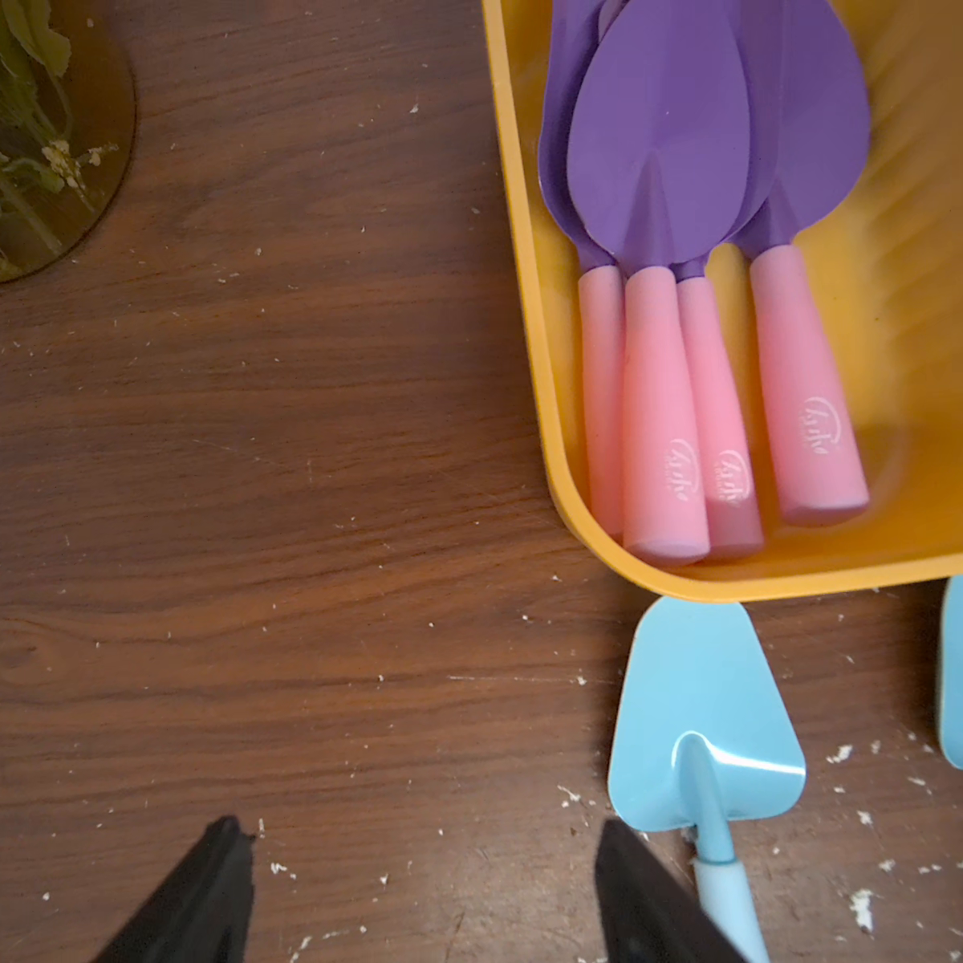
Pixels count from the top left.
[request] Relative to the yellow box near x=955, y=258, is the camera's pointing error a leftward one?
[reply] yes
[request] In a sideways sweep starting at the far left edge of the camera view, does the gripper line up with the purple shovel near x=661, y=115 after or before its current spot?
[reply] after
[request] If the robot turned its wrist camera as little as possible so that the purple shovel near x=661, y=115 ended up dead centre, would it turn right or left?
[reply] right
